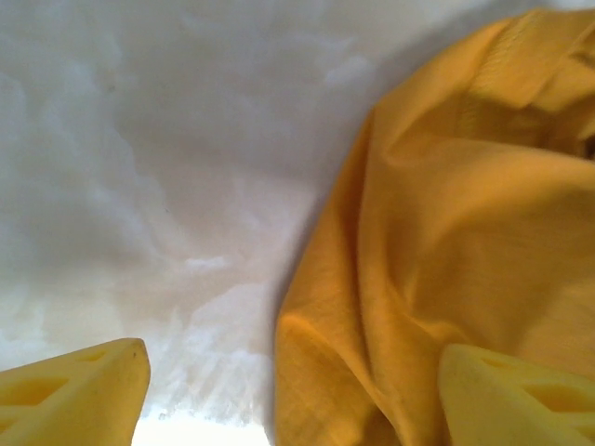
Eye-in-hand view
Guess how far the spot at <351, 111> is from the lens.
About 135 mm.
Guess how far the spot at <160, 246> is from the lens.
About 121 mm.
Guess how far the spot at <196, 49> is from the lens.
About 116 mm.
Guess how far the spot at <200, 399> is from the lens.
About 132 mm.
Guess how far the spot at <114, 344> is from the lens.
About 87 mm.
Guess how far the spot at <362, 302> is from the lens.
About 125 mm.
